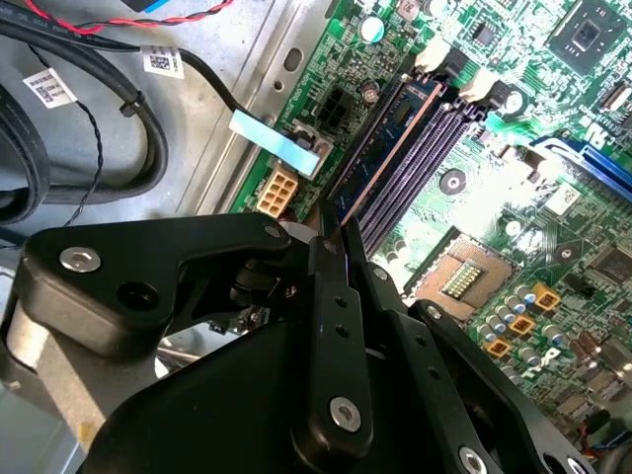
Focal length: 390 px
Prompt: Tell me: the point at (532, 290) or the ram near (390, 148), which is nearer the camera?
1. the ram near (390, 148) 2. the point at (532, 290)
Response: 1. the ram near (390, 148)

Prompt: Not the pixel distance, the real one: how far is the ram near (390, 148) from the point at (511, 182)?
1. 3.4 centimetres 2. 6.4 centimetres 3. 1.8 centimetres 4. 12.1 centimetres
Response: 2. 6.4 centimetres

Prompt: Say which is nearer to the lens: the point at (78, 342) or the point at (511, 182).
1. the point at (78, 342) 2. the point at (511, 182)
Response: 1. the point at (78, 342)

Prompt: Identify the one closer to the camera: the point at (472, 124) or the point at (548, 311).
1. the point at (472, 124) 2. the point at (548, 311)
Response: 1. the point at (472, 124)

